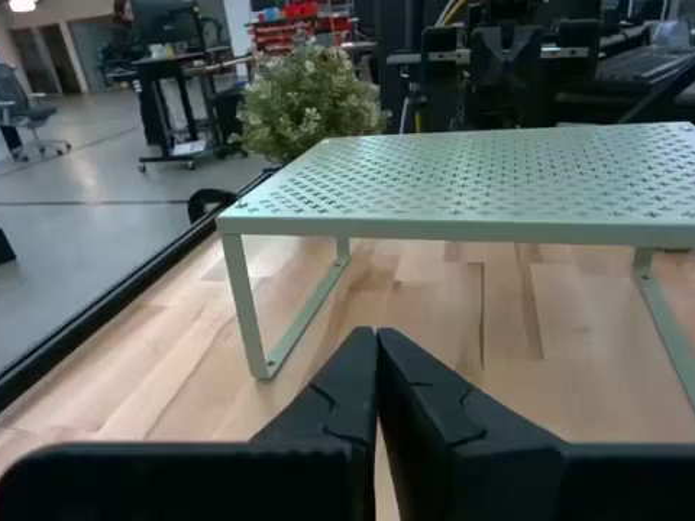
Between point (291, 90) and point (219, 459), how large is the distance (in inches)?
25.02

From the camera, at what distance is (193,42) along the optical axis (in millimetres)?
3434

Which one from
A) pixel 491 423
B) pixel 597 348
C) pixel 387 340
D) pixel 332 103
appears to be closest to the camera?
pixel 491 423

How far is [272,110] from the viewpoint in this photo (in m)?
0.630

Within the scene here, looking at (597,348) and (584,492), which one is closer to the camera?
(584,492)

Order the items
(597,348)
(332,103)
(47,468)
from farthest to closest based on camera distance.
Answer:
(332,103) > (597,348) > (47,468)

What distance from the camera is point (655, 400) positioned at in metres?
0.333

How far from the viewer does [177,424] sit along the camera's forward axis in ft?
1.166

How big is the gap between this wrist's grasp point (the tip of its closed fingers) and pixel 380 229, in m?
0.173

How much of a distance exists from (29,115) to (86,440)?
4074 mm

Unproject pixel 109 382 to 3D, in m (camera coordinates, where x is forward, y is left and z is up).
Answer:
(0.411, 0.215, -0.110)

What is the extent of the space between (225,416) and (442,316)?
0.213m

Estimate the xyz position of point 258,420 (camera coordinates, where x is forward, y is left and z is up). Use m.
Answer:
(0.351, 0.068, -0.121)

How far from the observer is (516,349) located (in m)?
0.394

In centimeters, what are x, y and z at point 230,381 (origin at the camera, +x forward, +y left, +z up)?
(39.2, 9.9, -10.2)

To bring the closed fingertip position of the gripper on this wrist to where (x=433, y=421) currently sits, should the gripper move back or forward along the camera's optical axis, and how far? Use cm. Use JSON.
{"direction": "back", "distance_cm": 4.5}

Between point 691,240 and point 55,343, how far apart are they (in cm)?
51.9

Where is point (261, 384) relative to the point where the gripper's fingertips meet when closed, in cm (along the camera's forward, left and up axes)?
(27.6, 7.8, -8.3)

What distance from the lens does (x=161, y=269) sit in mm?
583

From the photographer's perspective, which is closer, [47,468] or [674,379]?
[47,468]

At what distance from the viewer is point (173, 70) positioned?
3113 mm

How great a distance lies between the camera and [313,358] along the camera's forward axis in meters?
0.409

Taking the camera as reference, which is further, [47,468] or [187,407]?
[187,407]

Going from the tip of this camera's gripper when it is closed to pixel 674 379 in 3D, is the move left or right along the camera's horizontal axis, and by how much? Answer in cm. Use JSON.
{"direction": "right", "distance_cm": 23.3}

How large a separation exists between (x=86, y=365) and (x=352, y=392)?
453 millimetres

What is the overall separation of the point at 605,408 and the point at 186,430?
1.000 ft

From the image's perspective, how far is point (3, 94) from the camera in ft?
11.335
